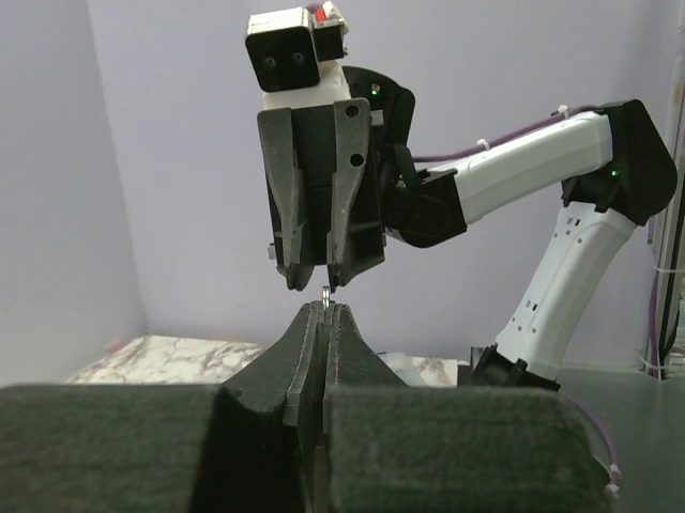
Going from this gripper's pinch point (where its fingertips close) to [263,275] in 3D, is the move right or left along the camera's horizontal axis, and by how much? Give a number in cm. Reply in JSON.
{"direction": "left", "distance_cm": 16.7}

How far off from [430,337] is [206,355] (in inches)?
17.97

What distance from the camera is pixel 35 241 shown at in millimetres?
727

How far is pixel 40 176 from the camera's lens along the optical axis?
72.9 cm

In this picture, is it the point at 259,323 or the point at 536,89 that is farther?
the point at 259,323

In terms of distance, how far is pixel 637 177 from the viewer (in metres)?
0.408

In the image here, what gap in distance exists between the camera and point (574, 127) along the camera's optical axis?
1.301ft

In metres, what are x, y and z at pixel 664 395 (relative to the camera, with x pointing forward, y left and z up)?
(0.644, -0.494, -0.209)

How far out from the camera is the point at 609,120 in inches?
15.70

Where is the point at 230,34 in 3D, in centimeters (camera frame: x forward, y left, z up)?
(75.8, 21.0, 41.4)

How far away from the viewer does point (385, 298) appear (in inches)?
32.84

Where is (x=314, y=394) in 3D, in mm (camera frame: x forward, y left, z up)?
(80, 6, -25)

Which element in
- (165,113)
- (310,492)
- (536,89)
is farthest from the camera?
(165,113)

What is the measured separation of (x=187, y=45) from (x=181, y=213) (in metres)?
0.330

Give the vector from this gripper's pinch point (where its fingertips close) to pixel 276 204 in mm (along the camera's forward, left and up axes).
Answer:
(78, 31, 50)

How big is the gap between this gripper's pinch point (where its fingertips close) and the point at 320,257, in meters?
0.125

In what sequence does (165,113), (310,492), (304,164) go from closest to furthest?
(310,492) → (304,164) → (165,113)

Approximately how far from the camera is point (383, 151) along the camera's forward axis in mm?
349

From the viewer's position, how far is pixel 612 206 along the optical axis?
1.395 feet

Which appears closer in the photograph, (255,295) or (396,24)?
(396,24)

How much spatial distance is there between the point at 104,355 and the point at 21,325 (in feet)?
0.643

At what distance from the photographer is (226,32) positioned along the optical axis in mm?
758

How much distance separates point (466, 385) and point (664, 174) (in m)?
0.435

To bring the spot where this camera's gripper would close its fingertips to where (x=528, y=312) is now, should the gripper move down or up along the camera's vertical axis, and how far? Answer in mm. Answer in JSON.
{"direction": "down", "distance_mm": 38}

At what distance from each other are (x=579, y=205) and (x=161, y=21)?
79.0 centimetres

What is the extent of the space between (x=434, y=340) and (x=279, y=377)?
2.567ft

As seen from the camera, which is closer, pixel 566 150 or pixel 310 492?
pixel 310 492
